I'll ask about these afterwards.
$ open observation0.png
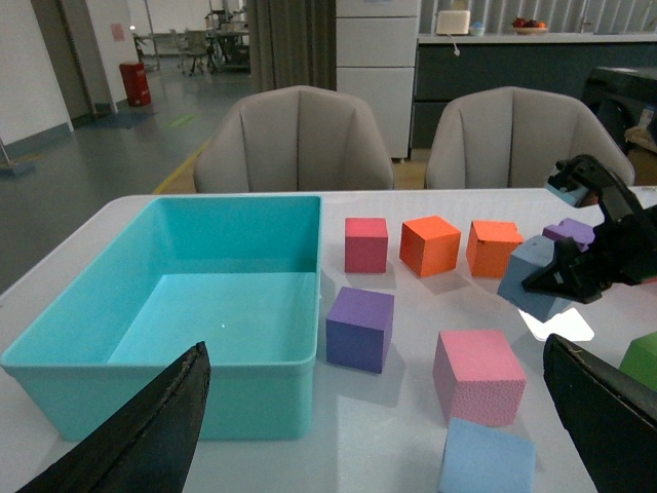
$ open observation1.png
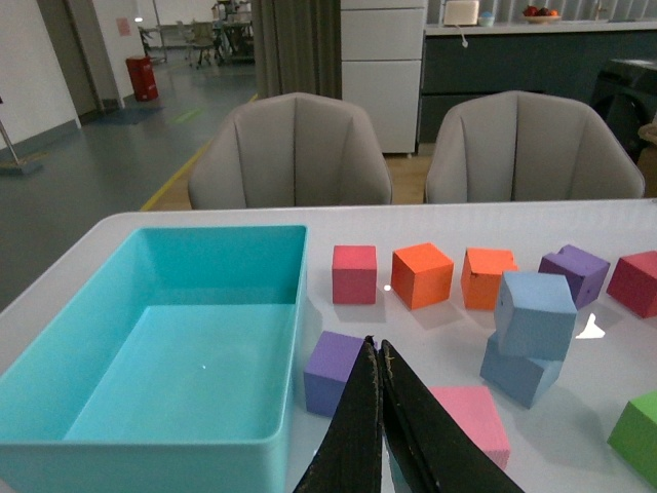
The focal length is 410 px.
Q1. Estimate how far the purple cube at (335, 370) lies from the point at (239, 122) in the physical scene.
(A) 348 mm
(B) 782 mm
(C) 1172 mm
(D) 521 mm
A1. (B)

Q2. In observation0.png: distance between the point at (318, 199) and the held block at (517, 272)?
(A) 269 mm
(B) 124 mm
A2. (A)

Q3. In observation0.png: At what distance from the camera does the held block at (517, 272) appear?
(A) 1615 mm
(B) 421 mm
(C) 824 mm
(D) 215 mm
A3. (B)

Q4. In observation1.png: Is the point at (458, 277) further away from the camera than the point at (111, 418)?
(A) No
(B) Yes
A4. (B)

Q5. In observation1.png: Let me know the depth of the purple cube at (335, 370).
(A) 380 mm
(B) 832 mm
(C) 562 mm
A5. (A)

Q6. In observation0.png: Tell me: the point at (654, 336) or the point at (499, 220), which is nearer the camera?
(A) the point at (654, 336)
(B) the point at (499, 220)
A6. (A)

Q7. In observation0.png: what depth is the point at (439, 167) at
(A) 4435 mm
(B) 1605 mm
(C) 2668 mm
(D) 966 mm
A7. (D)

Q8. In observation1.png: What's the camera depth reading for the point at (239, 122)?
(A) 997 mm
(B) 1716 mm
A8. (A)

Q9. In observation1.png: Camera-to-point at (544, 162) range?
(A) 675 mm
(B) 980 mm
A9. (B)

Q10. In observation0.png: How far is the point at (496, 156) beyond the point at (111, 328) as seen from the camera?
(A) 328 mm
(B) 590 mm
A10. (B)

